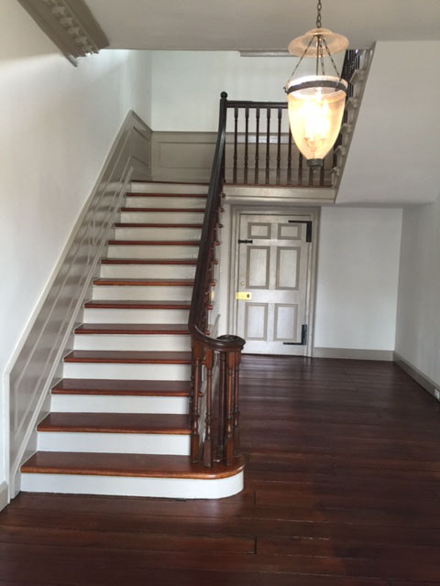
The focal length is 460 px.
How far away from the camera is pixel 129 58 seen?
5340 mm

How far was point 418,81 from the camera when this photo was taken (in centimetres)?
350

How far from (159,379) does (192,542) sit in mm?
1335

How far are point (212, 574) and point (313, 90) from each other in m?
2.51

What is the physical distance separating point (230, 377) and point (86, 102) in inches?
105

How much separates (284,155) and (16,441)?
18.8ft

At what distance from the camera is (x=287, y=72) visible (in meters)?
6.91

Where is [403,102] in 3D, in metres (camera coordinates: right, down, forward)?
(1.48, -1.54, 3.70)

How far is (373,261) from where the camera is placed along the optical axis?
6250 mm

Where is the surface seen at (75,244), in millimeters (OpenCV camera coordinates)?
(-1152, -391, 3654)

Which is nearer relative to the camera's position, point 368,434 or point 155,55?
point 368,434

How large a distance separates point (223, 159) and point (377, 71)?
2055 mm

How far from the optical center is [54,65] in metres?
3.13

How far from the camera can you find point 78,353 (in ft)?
11.8

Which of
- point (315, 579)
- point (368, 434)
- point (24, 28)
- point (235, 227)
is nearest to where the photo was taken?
point (315, 579)

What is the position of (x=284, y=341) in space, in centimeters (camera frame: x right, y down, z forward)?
(90, 67, 640)

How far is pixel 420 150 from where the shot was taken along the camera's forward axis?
4.20 metres

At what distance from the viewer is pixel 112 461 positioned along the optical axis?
2850 mm

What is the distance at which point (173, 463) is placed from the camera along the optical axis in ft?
9.30

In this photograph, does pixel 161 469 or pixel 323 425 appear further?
pixel 323 425

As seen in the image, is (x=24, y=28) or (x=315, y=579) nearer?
(x=315, y=579)

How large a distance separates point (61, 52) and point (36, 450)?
274cm

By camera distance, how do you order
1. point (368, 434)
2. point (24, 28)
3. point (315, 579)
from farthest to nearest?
point (368, 434) > point (24, 28) > point (315, 579)
